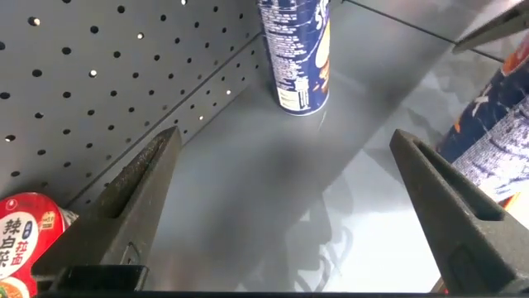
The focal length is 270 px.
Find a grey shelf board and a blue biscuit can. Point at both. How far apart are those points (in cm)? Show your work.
Grey shelf board: pixel (289, 218), depth ≈ 27.1 cm
Blue biscuit can: pixel (294, 19), depth ≈ 20.5 cm
Offset in the image plane ≈ 16.7 cm
Depth offset = 27.1 − 20.5 = 6.6 cm
Straight-line distance = √(offset in the image plane² + depth offset²) = √(16.7² + 6.6²) = 18.0 cm
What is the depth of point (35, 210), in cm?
20.9
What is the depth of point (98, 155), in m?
0.262
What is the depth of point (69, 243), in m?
0.069
